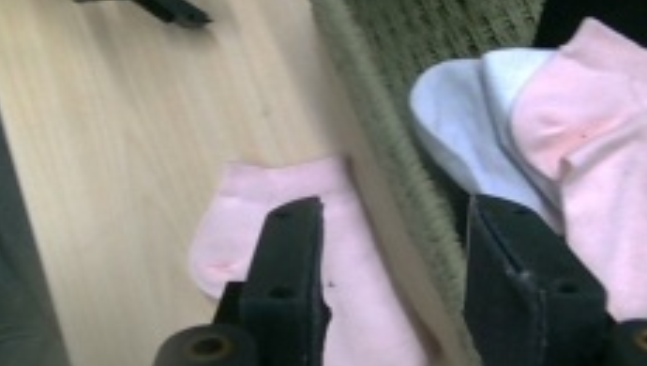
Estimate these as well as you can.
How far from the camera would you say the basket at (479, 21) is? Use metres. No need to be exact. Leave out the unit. 0.33
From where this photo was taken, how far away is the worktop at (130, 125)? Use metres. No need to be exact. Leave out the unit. 0.36
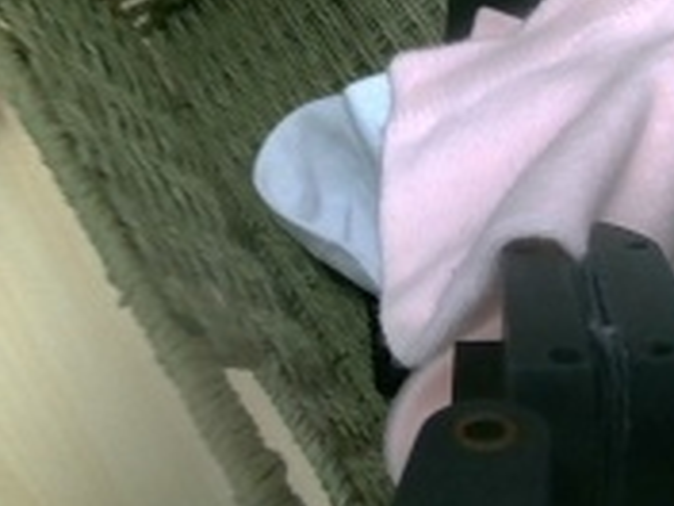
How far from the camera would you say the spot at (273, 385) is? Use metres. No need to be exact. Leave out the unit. 0.22
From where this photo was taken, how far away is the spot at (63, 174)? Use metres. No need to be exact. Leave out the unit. 0.20
